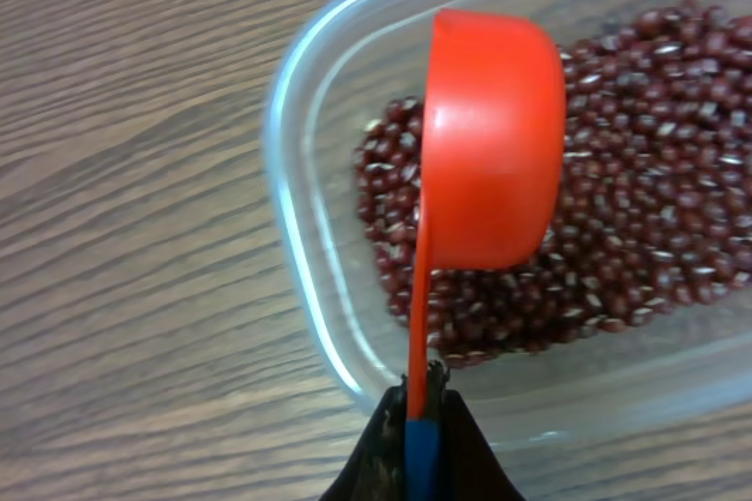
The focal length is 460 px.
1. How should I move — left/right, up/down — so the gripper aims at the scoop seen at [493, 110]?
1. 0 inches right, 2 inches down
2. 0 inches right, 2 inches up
2. 0 inches right, 2 inches up
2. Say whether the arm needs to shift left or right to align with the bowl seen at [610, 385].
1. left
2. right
2. right
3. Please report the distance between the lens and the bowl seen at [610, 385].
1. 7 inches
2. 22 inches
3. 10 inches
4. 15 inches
1. 7 inches
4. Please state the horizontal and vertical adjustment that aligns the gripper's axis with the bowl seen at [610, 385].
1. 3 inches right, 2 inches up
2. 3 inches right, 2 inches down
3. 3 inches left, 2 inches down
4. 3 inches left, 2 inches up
2. 3 inches right, 2 inches down
